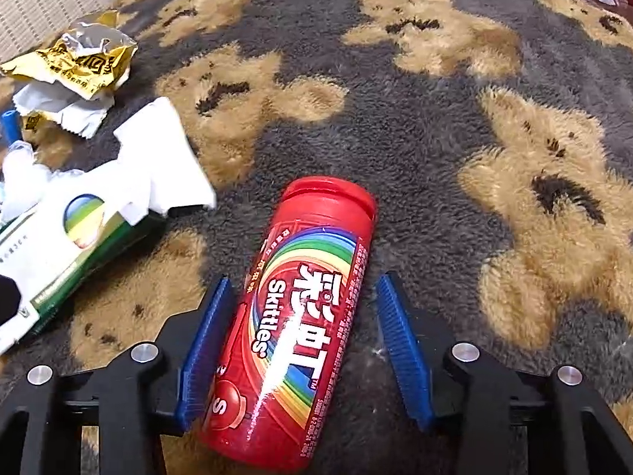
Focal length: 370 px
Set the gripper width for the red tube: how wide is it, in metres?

about 0.032 meters

